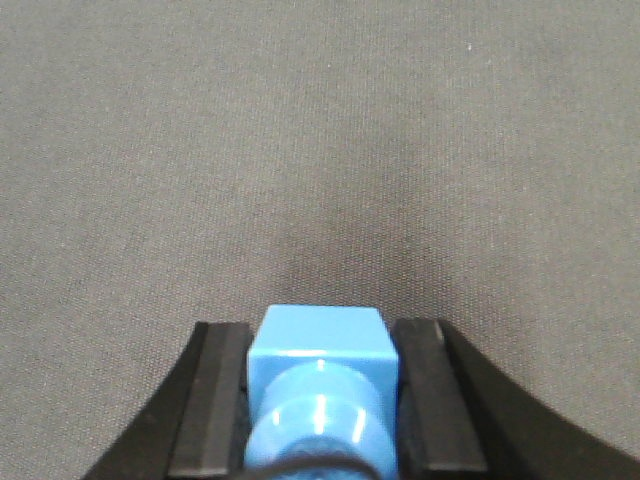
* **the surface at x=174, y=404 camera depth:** 0.082 m
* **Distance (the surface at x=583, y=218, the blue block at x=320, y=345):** 0.243 m
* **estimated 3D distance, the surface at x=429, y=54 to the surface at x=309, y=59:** 0.079 m
